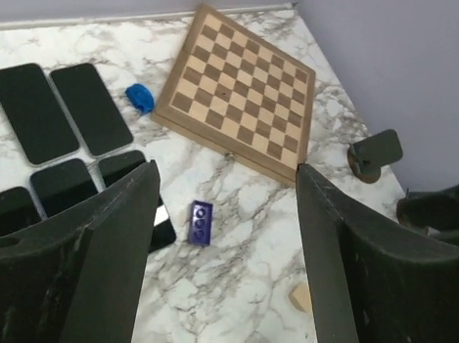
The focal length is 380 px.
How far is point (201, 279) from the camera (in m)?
0.539
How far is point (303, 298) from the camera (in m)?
0.589
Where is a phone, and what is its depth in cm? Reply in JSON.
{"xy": [30, 106], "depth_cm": 51.9}
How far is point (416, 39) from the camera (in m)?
0.802
